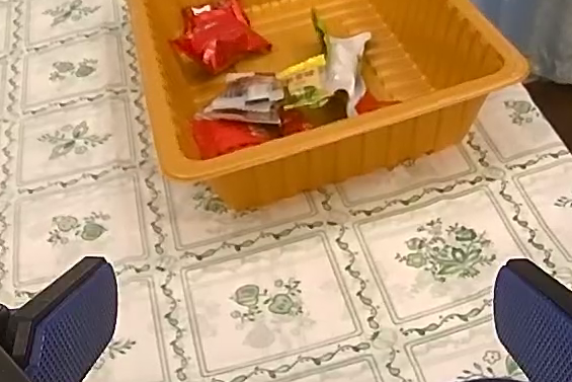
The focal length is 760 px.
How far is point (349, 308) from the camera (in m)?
0.391
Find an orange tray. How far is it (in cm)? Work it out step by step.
Pixel: (434, 58)
Edges: (146, 91), (476, 8)
Size in pixels = √((476 − 146)² + (91 − 8)²) = 340 px
Real size ≈ 21.5 cm
Distance from the camera = focal length × real size ÷ size in pixels = 760 × 21.5 ÷ 340 = 48.1 cm
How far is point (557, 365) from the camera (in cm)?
9.9
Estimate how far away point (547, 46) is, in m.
1.615
